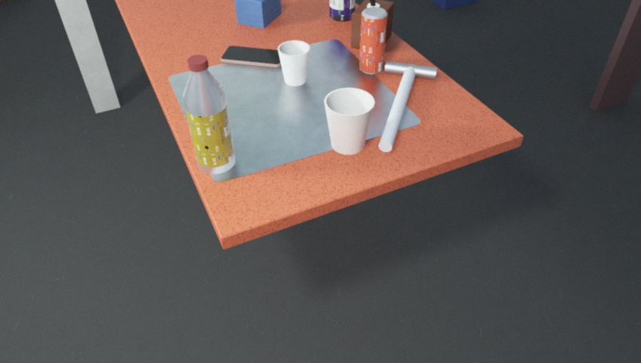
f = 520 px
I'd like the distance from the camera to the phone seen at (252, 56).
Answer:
~1.187 m
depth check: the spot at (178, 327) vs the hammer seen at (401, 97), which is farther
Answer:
the spot at (178, 327)
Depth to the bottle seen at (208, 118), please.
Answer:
~0.821 m
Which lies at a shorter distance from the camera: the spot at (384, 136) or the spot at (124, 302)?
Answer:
the spot at (384, 136)
